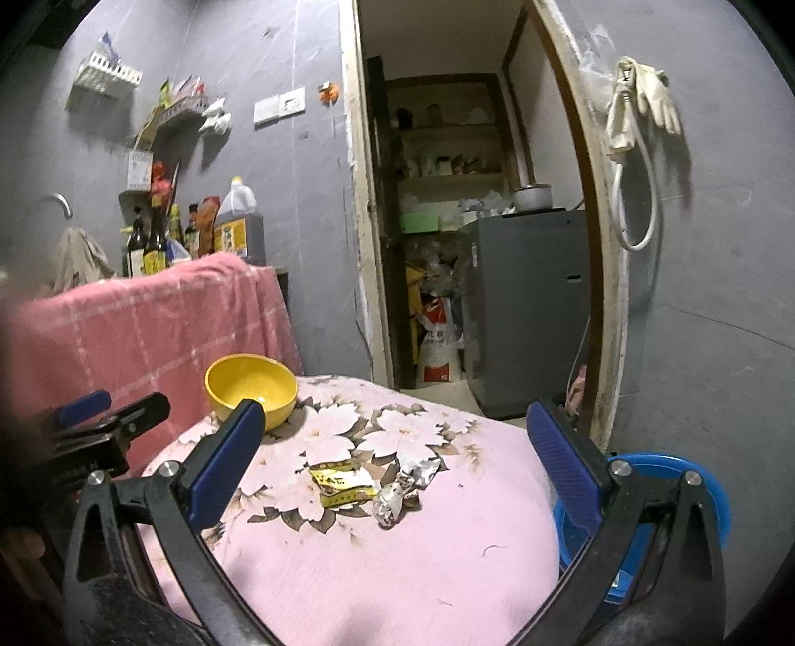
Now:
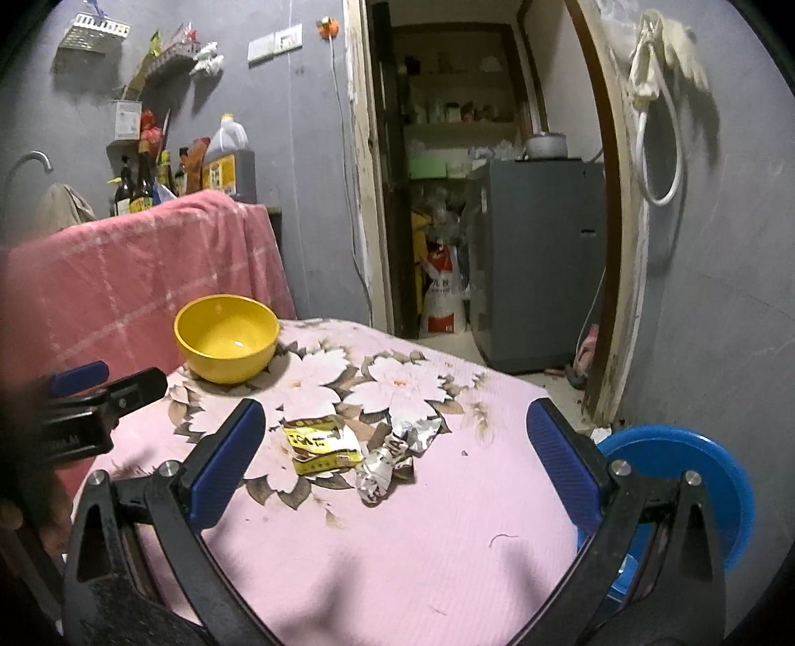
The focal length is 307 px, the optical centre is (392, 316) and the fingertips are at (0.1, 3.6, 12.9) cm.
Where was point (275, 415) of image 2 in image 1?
[299, 460]
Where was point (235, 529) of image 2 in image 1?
[276, 551]
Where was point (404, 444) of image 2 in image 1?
[412, 479]
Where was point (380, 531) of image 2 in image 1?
[394, 547]
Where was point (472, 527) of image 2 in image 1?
[468, 542]
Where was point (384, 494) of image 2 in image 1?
[396, 519]
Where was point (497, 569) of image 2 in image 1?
[490, 573]
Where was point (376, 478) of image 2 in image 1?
[390, 506]
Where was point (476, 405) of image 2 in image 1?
[469, 447]
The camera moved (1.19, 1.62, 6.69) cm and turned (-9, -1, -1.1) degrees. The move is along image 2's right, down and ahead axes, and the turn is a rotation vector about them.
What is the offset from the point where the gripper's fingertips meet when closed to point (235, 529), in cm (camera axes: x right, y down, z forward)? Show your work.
Match in image 1: (276, 551)
Lens distortion: too large to triangulate
Depth ≈ 16.0 cm
Right of the camera ≈ -11.4 cm
Down from the camera ≈ 15.5 cm
Offset = (right, down, depth) − fingertips = (-11.4, 15.5, 16.0) − (0.1, 3.6, 12.9) = (-11.5, 11.9, 3.1) cm
Is that point where the fingertips would close? no
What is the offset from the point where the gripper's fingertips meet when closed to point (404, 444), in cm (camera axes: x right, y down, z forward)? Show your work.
Match in image 1: (412, 479)
Lens distortion: too large to triangulate
Depth ≈ 23.1 cm
Right of the camera ≈ 1.0 cm
Down from the camera ≈ 10.4 cm
Offset = (right, down, depth) − fingertips = (1.0, 10.4, 23.1) − (0.1, 3.6, 12.9) = (0.9, 6.8, 10.2) cm
Is that point where the fingertips would close? no
